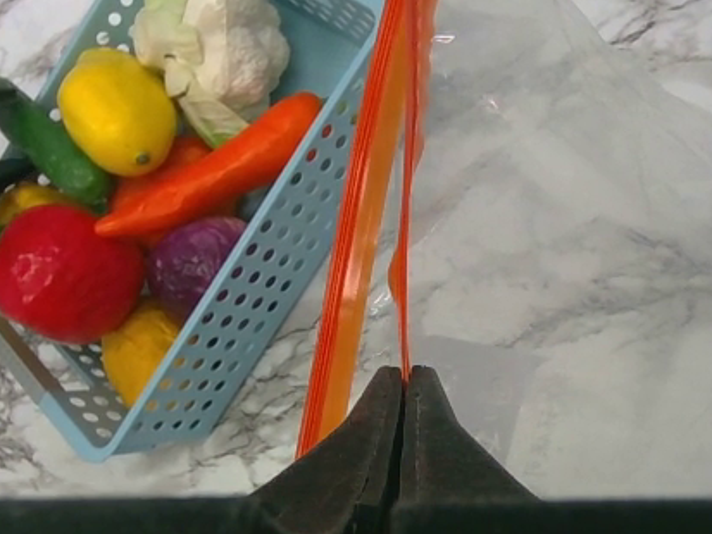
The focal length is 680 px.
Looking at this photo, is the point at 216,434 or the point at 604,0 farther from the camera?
the point at 216,434

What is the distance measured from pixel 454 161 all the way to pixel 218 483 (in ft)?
0.827

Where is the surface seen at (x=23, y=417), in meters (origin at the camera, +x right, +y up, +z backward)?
(-0.252, -0.116, -0.542)

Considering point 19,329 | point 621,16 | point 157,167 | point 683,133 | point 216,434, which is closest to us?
point 683,133

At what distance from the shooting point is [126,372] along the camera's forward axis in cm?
41.5

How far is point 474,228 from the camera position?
387 millimetres

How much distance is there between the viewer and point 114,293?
1.316 feet

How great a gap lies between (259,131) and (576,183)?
179 mm

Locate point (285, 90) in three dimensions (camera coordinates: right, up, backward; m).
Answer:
(-0.046, 0.119, -0.471)

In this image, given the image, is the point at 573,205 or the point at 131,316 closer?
the point at 573,205

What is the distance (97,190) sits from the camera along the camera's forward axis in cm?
42.5

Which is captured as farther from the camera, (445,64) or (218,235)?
(445,64)

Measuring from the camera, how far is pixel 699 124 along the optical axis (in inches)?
13.20

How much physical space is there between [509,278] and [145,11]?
27.1 centimetres

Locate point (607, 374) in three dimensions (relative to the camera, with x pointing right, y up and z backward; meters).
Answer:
(0.129, -0.055, -0.333)

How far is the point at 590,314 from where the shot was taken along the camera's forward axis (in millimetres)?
344

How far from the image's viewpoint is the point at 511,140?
0.387 m

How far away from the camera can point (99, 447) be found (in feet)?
1.251

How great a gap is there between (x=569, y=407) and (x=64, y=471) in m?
0.370

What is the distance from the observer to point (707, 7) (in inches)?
13.59

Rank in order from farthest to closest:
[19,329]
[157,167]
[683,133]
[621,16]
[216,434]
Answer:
[19,329]
[216,434]
[157,167]
[621,16]
[683,133]

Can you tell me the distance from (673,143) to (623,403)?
0.139 meters

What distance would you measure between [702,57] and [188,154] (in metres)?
0.303
